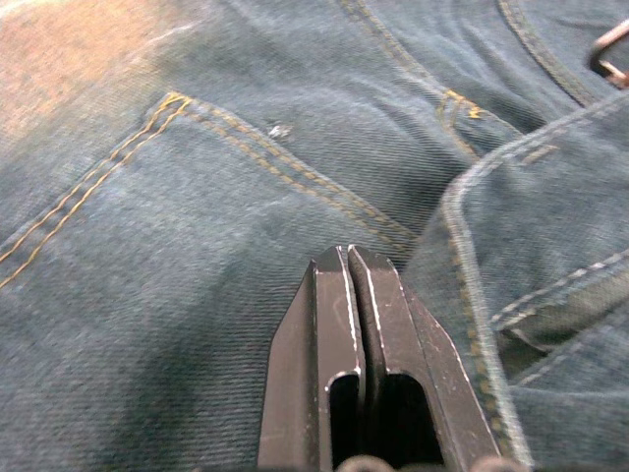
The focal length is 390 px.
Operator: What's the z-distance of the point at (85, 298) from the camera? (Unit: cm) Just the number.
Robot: 8.3
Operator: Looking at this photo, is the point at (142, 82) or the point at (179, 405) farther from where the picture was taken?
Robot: point at (142, 82)
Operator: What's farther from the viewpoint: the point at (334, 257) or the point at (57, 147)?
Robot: point at (57, 147)
